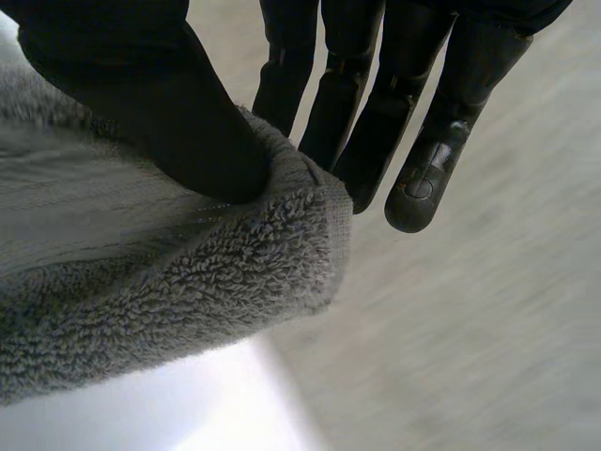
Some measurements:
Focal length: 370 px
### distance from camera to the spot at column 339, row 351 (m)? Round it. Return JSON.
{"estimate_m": 0.56}

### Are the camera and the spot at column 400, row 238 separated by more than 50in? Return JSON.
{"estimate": false}

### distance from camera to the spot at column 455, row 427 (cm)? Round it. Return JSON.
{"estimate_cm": 49}

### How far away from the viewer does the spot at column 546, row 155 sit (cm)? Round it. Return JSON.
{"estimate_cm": 51}

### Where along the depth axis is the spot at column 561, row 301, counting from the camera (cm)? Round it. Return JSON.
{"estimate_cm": 48}

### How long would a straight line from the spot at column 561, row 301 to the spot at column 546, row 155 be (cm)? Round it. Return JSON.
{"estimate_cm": 20}

